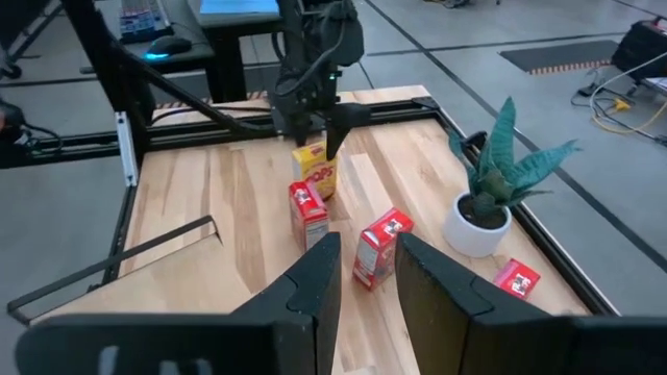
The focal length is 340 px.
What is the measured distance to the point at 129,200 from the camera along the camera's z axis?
656 millimetres

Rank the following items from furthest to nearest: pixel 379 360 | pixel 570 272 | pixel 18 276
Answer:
pixel 18 276, pixel 570 272, pixel 379 360

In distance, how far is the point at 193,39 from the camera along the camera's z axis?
3.443 feet

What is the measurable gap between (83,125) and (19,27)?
6.112 ft

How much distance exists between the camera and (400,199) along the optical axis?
2.264 ft

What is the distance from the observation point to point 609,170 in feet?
7.073

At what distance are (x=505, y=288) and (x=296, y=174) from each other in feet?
1.204

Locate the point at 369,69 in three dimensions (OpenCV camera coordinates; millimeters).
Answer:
(289, -1082, 3039)

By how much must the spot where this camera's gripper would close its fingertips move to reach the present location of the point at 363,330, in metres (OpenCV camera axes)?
(0.027, 0.190, 0.386)

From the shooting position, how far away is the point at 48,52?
3.046 meters

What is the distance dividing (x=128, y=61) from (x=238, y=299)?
1.761 feet

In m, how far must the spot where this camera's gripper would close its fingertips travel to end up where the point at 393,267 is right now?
0.454

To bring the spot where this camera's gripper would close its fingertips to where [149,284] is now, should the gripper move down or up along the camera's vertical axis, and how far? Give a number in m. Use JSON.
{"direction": "down", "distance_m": 0.088}

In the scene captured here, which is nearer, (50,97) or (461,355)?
(461,355)

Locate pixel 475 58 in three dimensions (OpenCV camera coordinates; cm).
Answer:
(134.5, -126.8, 325.9)

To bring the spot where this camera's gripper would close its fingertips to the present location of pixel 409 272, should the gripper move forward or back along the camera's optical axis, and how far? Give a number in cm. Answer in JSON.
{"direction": "back", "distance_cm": 2.0}

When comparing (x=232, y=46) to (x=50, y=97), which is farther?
(x=50, y=97)

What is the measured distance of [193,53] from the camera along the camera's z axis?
100.1cm

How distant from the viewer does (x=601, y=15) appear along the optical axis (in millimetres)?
4287

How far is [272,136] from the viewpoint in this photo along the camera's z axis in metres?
0.815

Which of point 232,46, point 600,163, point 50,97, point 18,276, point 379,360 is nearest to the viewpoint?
point 379,360

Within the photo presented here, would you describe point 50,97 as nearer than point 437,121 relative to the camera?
No

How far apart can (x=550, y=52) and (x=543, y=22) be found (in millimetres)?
918

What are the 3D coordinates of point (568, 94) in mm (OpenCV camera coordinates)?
(1957, -804, 2826)

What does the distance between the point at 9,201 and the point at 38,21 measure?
285.6 cm

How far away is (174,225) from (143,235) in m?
0.054

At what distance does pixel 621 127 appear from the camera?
2499 millimetres
